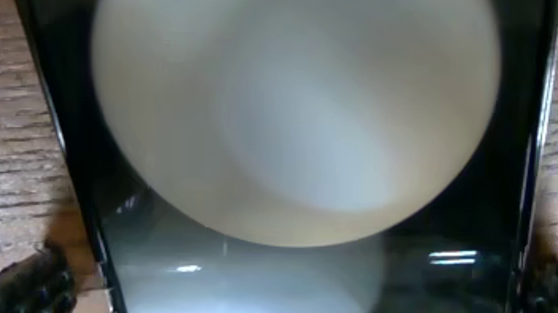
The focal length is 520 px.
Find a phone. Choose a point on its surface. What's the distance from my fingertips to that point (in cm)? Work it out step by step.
Where the fingertips would meet: pixel (302, 290), depth ≈ 9.5 cm
Phone: pixel (387, 307), depth ≈ 9.7 cm
Forward = object depth − fingertip depth = 9.7 − 9.5 = 0.2 cm
Right of the fingertips ≈ 1.6 cm
Down from the fingertips ≈ 0.4 cm
Straight-line distance = √(forward² + right² + down²) = √(0.2² + 1.6² + 0.4²) = 1.7 cm
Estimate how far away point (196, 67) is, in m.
0.080
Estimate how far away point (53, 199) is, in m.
0.096
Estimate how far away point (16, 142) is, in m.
0.091
